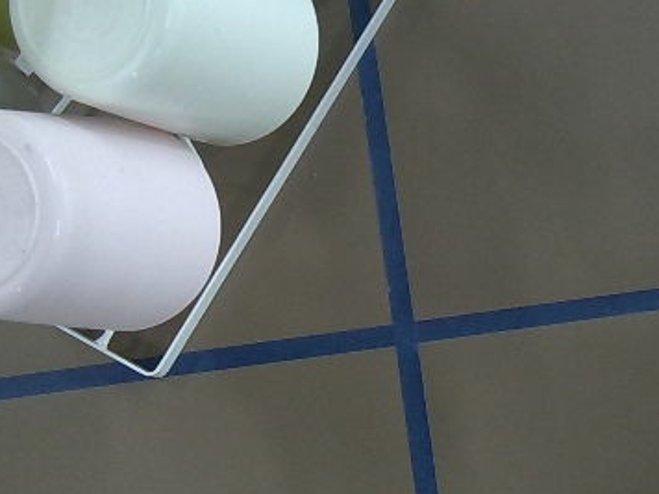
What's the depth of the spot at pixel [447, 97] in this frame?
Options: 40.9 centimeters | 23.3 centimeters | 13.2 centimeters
40.9 centimeters
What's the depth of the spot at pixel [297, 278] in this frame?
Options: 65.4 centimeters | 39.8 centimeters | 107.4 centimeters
39.8 centimeters
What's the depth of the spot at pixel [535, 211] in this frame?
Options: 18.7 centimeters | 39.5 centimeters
39.5 centimeters
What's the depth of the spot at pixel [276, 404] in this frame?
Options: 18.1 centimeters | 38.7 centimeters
38.7 centimeters
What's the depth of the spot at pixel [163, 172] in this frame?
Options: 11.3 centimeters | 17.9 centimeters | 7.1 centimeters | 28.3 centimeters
28.3 centimeters
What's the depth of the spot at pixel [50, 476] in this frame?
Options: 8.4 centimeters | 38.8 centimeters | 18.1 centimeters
38.8 centimeters
